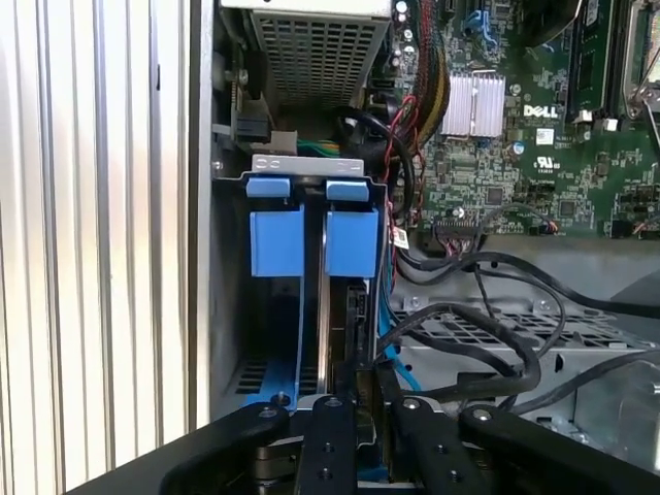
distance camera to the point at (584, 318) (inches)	11.7
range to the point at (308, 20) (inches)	5.9
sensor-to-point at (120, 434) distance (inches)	12.5
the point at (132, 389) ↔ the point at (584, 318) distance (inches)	13.6
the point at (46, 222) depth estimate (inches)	11.8
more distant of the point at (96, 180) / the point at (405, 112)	point at (96, 180)
